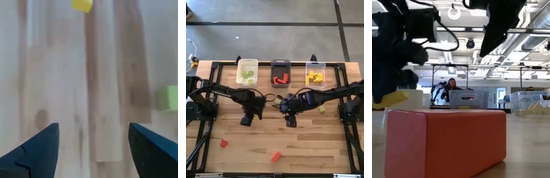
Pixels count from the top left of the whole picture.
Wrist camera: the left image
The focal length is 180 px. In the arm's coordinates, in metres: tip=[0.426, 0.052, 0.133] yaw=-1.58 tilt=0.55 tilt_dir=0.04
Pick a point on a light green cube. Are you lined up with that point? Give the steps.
Light green cube: at (175, 97)
Going straight down, the gripper lands at: (90, 131)
Offset right in the image: about 0.107 m
Offset up in the image: about 0.041 m
Image right, in the arm's axes = (cos(yaw), sin(yaw)) = (cos(-1.58), sin(-1.58)) = (-0.009, -1.000)
Image up, in the arm's axes = (-sin(yaw), cos(yaw)) = (1.000, -0.009)
Move = offset right * image right + offset up * image up = 0.107 * (-0.009, -1.000) + 0.041 * (1.000, -0.009) = (0.040, -0.107) m
Goal = tip + move = (0.426, 0.052) + (0.040, -0.107) = (0.466, -0.055) m
Distance to move = sqrt(0.040^2 + (-0.107)^2) = 0.114 m
Lined up (within 0.02 m)? 0.114 >= 0.02, so no
